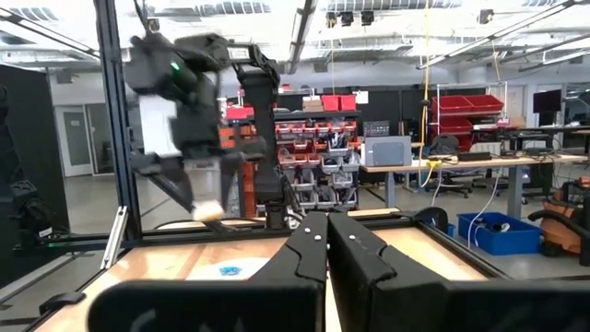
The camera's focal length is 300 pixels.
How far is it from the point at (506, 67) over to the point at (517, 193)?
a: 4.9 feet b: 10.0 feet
b
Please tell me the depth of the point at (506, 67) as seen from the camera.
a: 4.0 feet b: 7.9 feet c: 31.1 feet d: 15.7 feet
d
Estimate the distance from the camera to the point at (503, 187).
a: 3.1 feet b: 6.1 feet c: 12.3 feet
c
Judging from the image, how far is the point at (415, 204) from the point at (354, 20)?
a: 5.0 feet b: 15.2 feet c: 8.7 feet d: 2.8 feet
c
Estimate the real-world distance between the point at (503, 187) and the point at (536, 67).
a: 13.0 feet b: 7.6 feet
b
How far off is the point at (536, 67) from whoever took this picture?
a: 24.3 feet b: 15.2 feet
b
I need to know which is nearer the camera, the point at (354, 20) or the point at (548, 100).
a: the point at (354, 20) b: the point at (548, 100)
b
